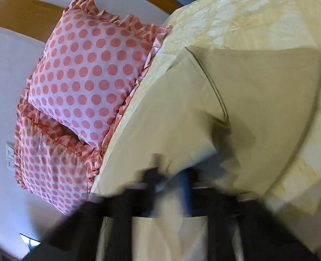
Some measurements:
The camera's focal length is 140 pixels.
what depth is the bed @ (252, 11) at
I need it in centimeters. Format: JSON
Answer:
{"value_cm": 10.2}
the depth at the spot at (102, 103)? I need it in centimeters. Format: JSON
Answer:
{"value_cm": 36.3}
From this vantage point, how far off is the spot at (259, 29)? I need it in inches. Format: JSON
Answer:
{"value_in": 3.6}
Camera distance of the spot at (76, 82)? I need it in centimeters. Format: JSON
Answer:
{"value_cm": 32.8}
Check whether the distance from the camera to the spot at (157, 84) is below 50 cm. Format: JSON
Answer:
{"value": true}
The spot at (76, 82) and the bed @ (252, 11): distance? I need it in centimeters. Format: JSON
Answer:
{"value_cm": 40.8}
